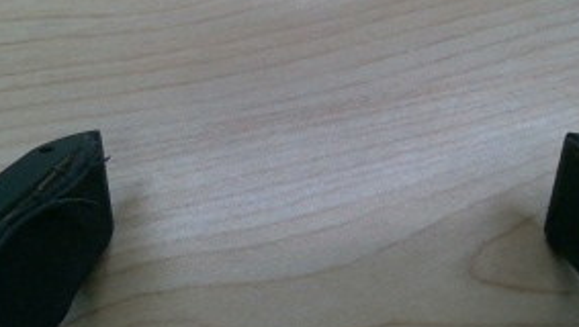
Estimate how far from the lens the point at (x=361, y=215) is.
Answer: 9.7 centimetres
Find the distance between the point at (x=354, y=215) and the camera.
Answer: 9.7 centimetres
Quick one: depth of the point at (x=127, y=215)?
Answer: 9.6 centimetres
So how far away from us is the point at (x=285, y=131) in this picture?
Answer: 10.4 centimetres
